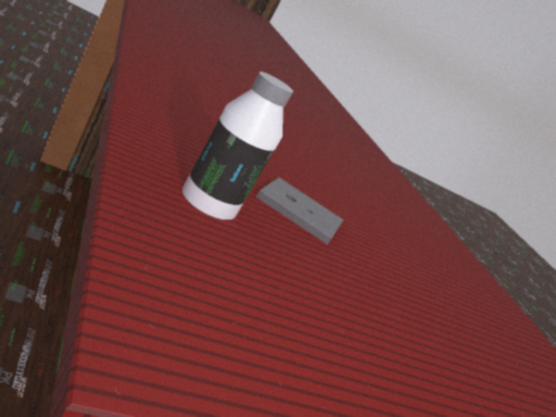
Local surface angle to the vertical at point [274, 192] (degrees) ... 89
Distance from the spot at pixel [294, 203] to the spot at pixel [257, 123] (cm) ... 14.6
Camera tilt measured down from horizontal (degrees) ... 20
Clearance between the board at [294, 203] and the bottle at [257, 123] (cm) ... 4.8
